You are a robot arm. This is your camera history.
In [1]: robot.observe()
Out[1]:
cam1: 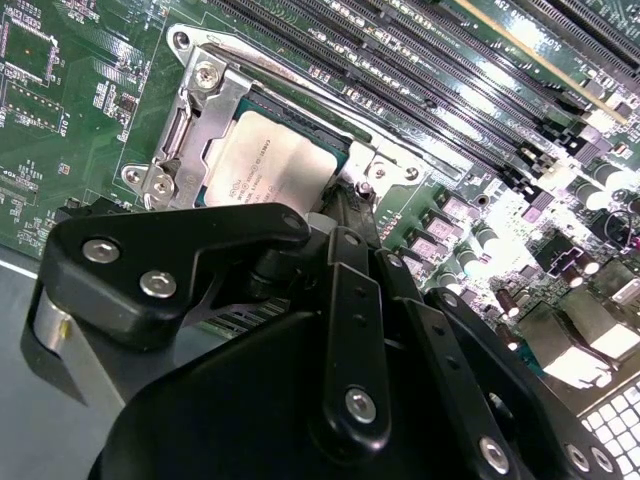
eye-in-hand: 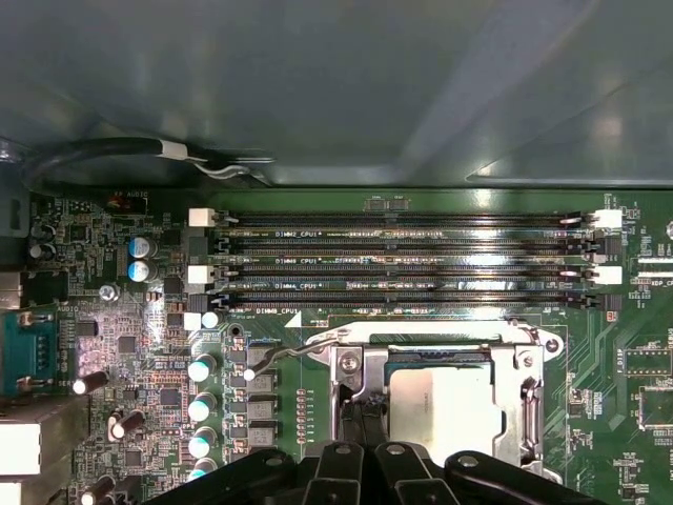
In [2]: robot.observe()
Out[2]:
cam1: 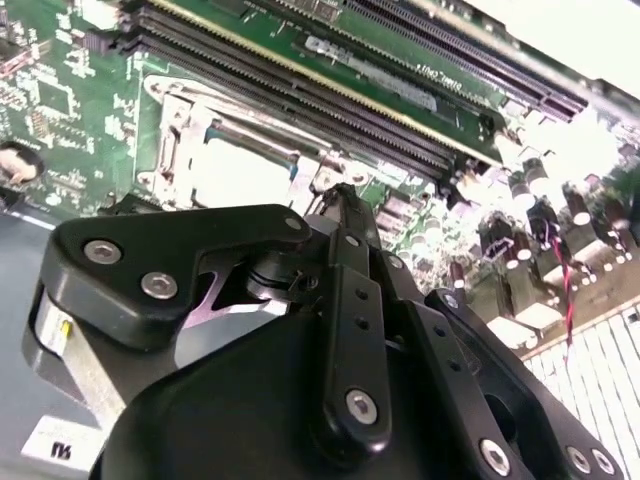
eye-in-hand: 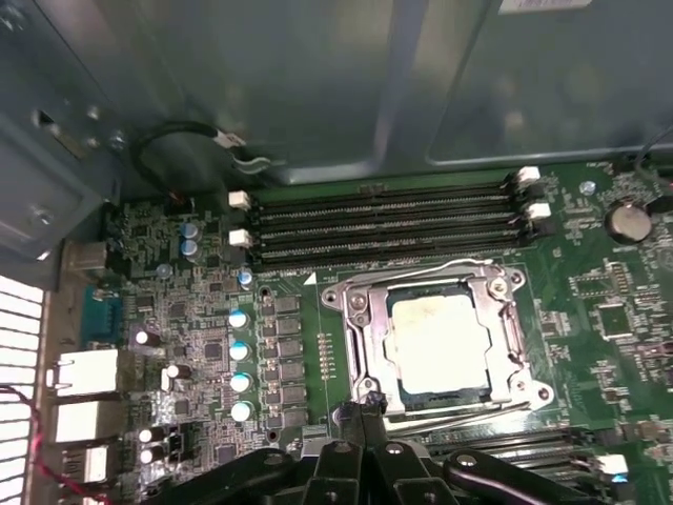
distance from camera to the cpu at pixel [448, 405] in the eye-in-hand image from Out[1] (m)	0.159
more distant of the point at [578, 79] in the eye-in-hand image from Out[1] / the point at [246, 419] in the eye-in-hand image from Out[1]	point at [246, 419] in the eye-in-hand image from Out[1]
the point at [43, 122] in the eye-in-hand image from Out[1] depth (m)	0.099
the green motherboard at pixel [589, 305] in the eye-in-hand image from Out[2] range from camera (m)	0.209
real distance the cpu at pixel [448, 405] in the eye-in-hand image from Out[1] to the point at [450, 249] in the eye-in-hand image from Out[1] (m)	0.060
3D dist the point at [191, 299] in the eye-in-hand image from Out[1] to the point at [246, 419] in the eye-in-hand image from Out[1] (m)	0.054
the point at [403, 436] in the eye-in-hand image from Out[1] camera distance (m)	0.159
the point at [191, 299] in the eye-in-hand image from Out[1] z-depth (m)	0.149
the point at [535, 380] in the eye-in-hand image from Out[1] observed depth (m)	0.163
